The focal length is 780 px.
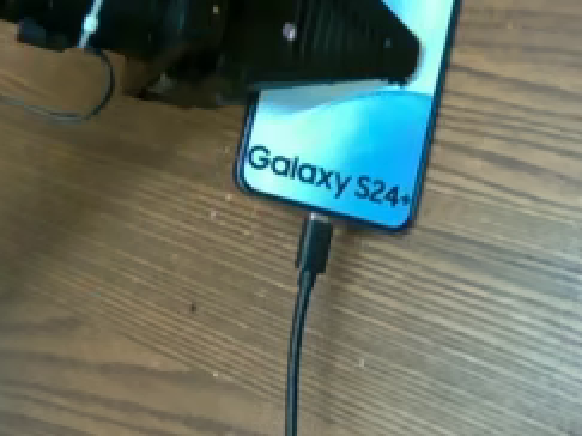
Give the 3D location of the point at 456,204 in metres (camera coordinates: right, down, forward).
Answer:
(0.065, -0.005, 0.313)

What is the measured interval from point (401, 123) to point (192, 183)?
4.16 inches

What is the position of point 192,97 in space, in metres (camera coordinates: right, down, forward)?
(-0.037, -0.045, 0.296)

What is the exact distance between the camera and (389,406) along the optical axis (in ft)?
1.01

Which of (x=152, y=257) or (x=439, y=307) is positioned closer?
(x=439, y=307)

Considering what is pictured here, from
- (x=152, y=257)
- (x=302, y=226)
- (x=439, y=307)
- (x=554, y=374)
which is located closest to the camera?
(x=554, y=374)

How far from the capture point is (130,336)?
0.37 m

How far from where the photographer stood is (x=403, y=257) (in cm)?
31.7

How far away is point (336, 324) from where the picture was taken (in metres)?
0.32

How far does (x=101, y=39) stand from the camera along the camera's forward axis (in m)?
0.26

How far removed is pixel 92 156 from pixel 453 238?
7.56 inches

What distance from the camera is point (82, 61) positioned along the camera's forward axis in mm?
414

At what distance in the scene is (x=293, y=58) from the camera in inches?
10.89

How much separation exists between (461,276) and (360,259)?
42 mm

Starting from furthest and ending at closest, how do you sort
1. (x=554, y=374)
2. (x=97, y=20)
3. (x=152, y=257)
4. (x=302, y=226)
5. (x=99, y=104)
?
(x=99, y=104), (x=152, y=257), (x=302, y=226), (x=554, y=374), (x=97, y=20)

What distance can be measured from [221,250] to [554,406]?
15.5 cm

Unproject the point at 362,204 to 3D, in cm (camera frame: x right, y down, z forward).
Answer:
(2.8, -0.5, 31.5)

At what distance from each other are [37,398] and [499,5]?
28.3cm

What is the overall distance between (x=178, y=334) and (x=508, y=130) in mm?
168

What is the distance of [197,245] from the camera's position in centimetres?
36.0

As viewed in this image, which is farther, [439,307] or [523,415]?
[439,307]

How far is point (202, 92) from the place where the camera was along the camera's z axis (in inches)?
11.34

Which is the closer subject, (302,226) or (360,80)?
(360,80)
